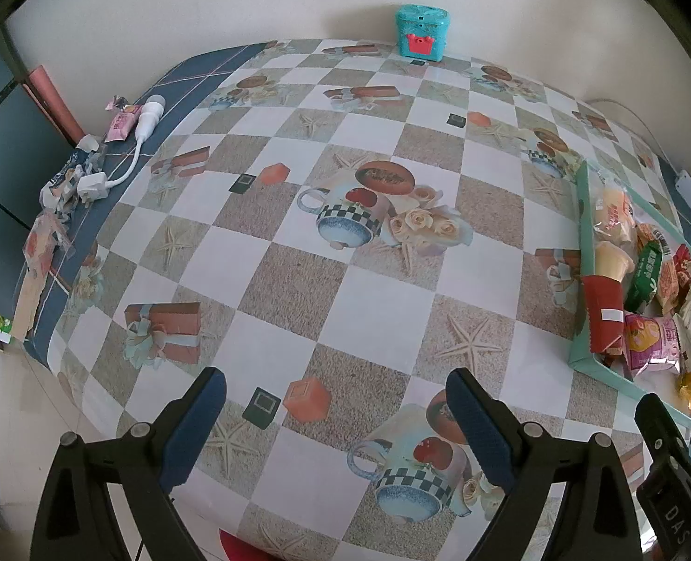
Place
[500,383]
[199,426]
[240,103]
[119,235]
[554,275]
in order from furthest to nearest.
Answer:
[240,103] > [119,235] > [554,275] > [500,383] > [199,426]

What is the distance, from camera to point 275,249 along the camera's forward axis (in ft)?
0.722

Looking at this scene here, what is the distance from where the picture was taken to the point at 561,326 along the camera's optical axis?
17.6 centimetres

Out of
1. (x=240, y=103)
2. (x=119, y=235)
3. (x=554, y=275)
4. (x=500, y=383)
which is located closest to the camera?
(x=500, y=383)

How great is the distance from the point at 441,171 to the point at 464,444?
8.86 inches

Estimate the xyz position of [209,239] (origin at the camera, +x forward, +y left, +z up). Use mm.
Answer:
(230, 120, 38)

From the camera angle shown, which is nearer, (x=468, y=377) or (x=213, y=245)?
(x=468, y=377)

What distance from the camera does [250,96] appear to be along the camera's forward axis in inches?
12.85

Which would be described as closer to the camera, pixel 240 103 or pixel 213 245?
pixel 213 245

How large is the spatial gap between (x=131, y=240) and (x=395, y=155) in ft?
0.940

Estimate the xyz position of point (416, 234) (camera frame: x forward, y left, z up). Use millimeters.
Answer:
(215, -55, 36)

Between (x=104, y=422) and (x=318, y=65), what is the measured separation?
0.528 metres

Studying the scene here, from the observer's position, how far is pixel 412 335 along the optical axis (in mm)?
185

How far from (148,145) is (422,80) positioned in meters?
0.403

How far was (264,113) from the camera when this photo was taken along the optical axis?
30.2cm

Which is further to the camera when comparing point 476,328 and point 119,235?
point 119,235

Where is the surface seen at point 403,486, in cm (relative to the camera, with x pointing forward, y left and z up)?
(14.3, -3.8, -12.9)

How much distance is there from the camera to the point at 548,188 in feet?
0.750

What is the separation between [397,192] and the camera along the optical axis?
0.767 feet

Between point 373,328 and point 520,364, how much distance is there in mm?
111

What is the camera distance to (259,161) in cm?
26.5

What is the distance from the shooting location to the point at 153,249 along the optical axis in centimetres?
23.4

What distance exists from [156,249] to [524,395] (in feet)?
1.108
